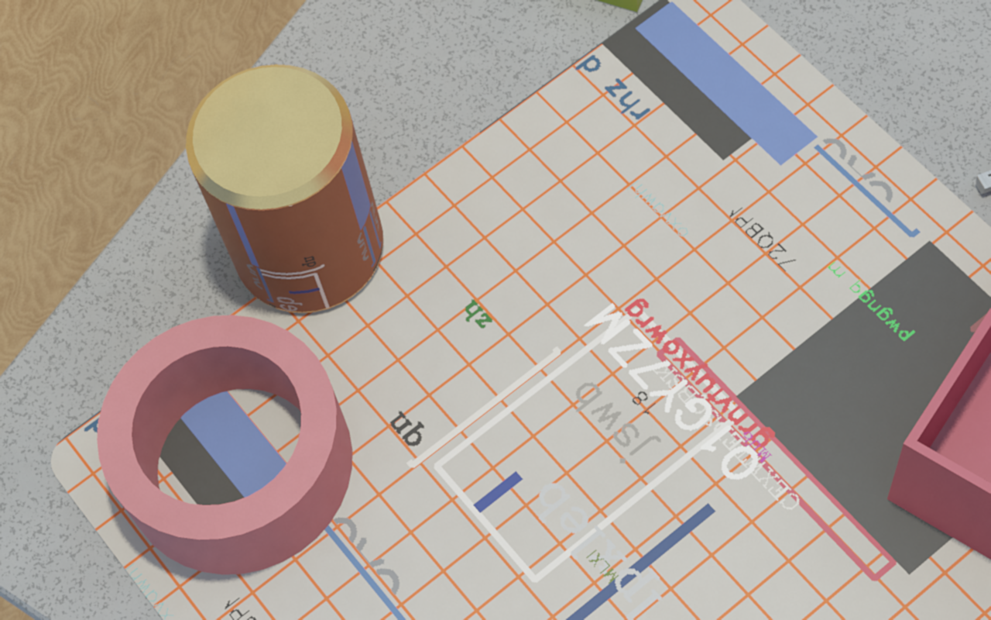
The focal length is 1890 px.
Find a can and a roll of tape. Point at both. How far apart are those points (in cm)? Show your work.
Can: pixel (286, 187), depth ≈ 81.3 cm
Roll of tape: pixel (194, 378), depth ≈ 87.2 cm
Offset in the image plane ≈ 9.8 cm
Depth offset = 87.2 - 81.3 = 5.9 cm
Total distance = sqrt(offset in the image plane^2 + depth offset^2) = sqrt(9.8^2 + 5.9^2) = 11.4 cm
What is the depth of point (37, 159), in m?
1.185
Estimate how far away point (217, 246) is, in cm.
93.1
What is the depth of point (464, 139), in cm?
94.7
